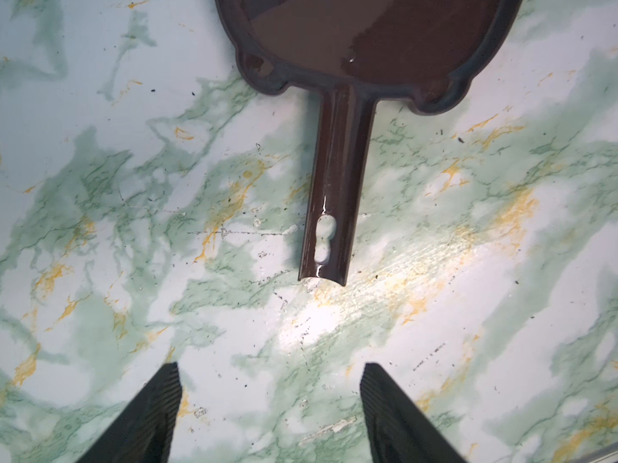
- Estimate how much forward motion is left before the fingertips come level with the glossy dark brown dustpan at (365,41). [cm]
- 11.8 cm
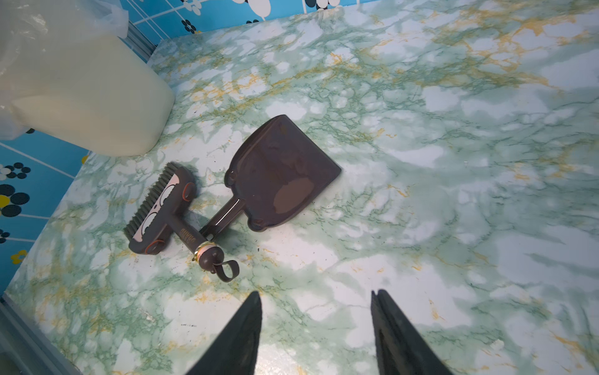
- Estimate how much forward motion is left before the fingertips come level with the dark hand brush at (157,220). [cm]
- 22.5 cm
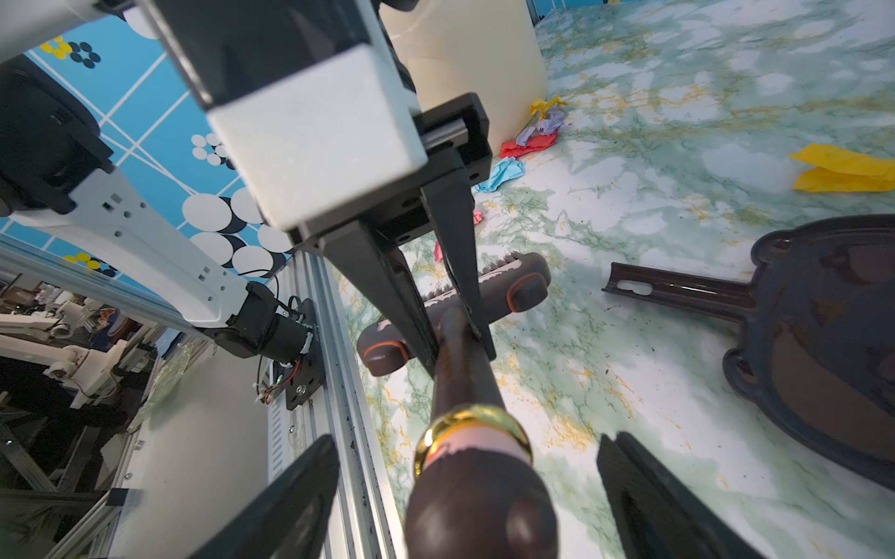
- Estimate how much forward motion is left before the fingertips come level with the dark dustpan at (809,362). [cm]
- 9.4 cm
